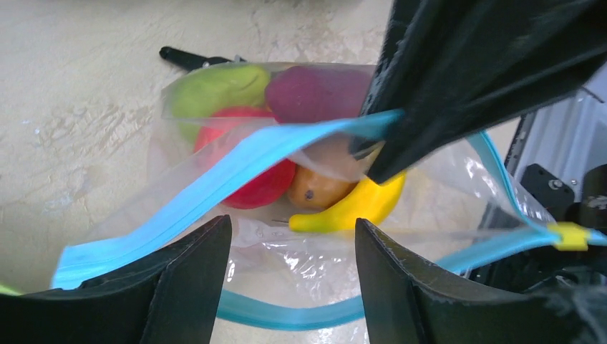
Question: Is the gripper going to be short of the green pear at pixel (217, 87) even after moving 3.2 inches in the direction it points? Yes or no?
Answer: Yes

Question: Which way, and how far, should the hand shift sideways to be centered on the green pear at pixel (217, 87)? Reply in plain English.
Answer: From here, 3 inches left.

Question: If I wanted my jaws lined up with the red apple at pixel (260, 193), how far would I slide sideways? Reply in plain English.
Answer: For the red apple at pixel (260, 193): 1 inch left.

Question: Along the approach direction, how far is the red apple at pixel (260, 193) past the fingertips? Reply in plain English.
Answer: 2 inches more.

